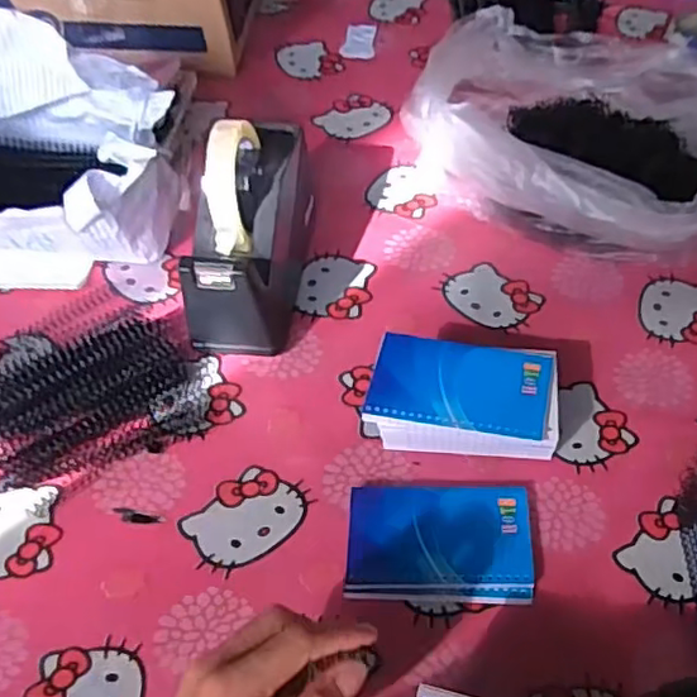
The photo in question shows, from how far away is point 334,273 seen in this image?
0.707 meters

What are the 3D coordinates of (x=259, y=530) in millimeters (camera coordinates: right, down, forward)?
(-64, 136, 522)

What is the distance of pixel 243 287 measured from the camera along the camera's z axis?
0.588 m

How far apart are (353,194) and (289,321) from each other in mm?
192

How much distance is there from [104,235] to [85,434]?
198mm

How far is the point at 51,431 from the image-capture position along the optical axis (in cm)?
58.3

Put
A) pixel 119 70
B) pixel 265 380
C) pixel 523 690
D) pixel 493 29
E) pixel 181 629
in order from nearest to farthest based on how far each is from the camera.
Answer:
pixel 523 690 → pixel 181 629 → pixel 265 380 → pixel 119 70 → pixel 493 29

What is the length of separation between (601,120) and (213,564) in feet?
1.820

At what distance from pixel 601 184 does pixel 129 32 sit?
60.2 cm

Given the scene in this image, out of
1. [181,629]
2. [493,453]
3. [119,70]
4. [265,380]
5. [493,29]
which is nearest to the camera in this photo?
[181,629]

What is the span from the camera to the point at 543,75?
805 millimetres

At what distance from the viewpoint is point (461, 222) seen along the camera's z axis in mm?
742

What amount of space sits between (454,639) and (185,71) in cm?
73.5

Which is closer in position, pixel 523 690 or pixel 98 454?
pixel 523 690

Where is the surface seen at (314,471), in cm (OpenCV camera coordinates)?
(-2.5, 9.7, 55.4)

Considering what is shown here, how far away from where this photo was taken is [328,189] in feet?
2.630

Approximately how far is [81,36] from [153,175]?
0.354 meters

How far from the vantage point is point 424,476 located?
1.768ft

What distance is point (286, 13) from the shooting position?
105.4 cm

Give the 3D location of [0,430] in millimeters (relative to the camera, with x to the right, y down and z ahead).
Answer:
(-262, 69, 585)

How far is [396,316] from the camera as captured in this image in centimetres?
66.3

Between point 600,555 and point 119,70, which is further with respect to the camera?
point 119,70

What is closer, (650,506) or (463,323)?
(650,506)
